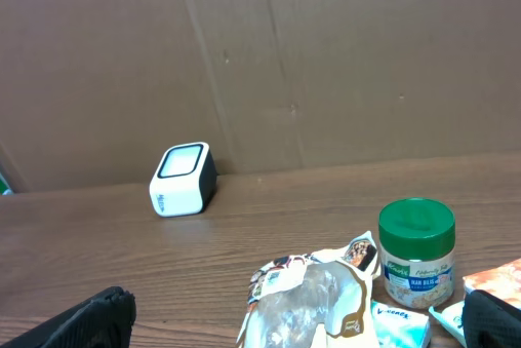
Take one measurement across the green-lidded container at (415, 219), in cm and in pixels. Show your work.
Actual size ≈ 5.9 cm
Opposite edges: (382, 253), (452, 253)
Size in the image = 452 − 382 = 70 px
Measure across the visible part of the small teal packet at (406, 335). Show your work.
Actual size ≈ 4.1 cm
Opposite edges: (376, 335), (430, 335)
Size in the image = 430 − 376 = 54 px
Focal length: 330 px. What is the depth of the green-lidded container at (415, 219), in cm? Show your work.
Depth = focal length × actual size ÷ size in the image = 330 × 5.9 ÷ 70 = 27.8 cm
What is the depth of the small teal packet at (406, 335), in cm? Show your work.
Depth = focal length × actual size ÷ size in the image = 330 × 4.1 ÷ 54 = 25.1 cm
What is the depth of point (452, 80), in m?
0.53
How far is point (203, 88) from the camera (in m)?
0.63
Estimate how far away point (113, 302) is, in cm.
8.4
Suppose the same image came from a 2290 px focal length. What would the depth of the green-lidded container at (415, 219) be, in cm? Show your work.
Depth = focal length × actual size ÷ size in the image = 2290 × 5.9 ÷ 70 = 193.0 cm
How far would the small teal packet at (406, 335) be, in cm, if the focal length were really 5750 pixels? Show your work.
Depth = focal length × actual size ÷ size in the image = 5750 × 4.1 ÷ 54 = 436.6 cm
